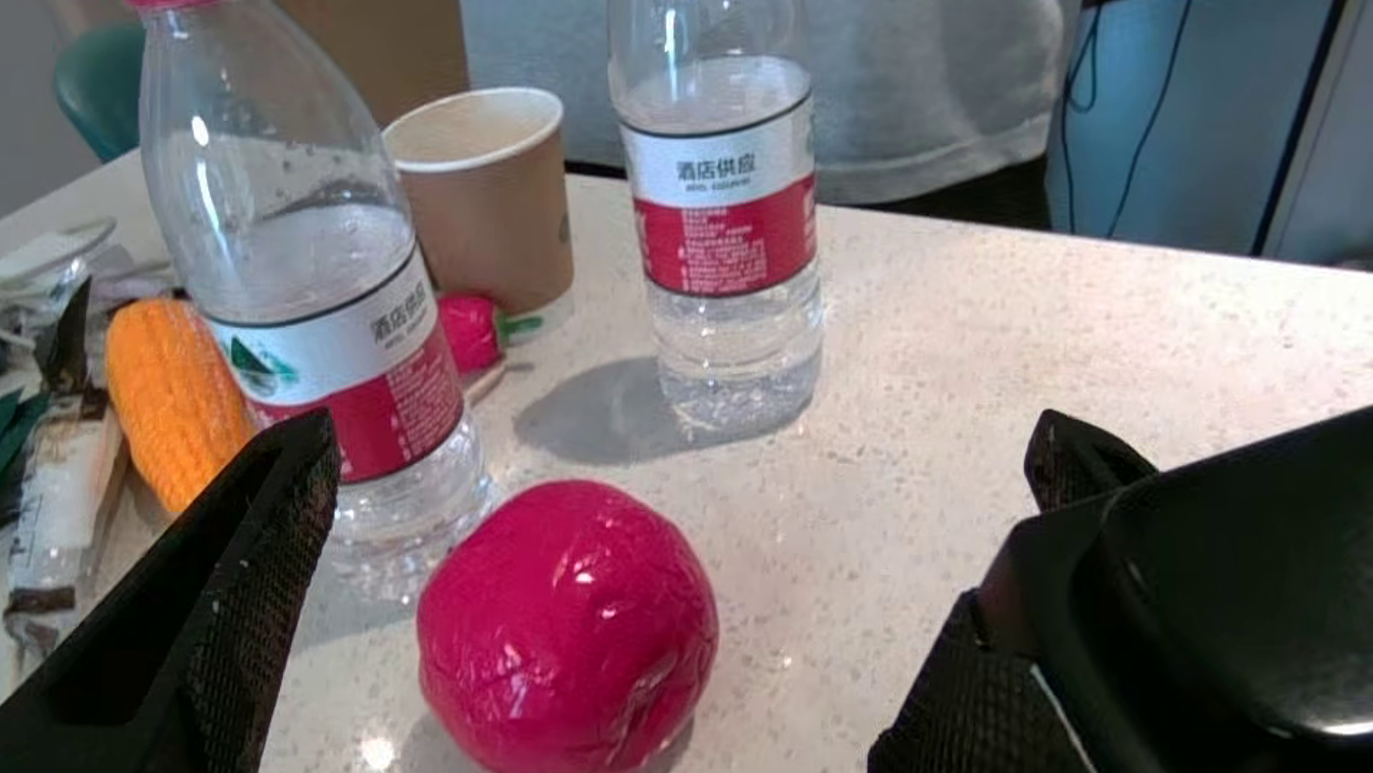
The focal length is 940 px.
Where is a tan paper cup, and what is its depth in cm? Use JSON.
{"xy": [487, 190], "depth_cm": 38.3}
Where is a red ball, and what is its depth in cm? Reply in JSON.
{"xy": [566, 634], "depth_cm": 22.2}
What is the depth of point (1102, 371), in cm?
36.2
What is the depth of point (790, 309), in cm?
33.6
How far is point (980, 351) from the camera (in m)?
0.383
